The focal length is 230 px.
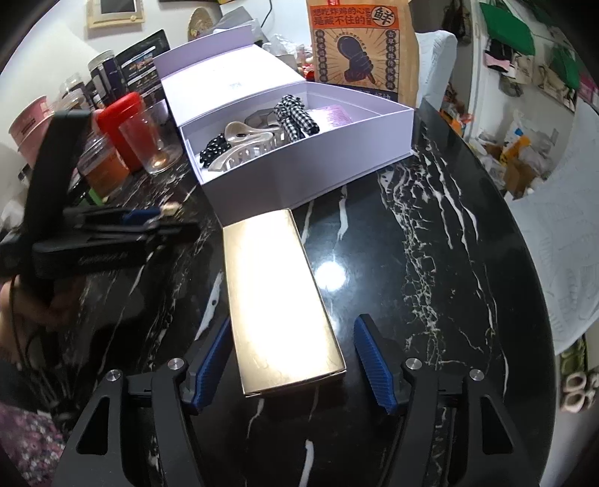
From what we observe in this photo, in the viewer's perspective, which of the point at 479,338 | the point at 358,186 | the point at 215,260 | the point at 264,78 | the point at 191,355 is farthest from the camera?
the point at 264,78

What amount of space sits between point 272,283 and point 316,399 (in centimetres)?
6.8

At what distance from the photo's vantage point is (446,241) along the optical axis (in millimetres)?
150

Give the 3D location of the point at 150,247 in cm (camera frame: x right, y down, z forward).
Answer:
(-9.8, -0.6, 13.5)

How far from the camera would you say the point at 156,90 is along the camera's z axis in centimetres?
33.1

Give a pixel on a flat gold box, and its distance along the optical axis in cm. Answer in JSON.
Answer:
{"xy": [277, 300], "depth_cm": 10.5}

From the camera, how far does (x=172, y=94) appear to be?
11.47 inches

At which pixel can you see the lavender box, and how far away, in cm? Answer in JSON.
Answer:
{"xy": [318, 169], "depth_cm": 18.0}

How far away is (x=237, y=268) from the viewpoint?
0.387 ft

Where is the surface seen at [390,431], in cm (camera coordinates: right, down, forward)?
(5.0, 9.2, 8.7)

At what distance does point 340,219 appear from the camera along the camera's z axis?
0.592 ft

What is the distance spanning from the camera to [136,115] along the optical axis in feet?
0.731

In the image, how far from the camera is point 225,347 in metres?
0.100

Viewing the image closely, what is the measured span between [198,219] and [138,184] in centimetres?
21.8

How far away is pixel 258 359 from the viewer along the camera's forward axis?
0.089m

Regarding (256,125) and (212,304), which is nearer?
(212,304)

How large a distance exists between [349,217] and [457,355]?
130mm

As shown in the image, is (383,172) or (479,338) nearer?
(479,338)

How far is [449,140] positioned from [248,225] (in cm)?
30.3
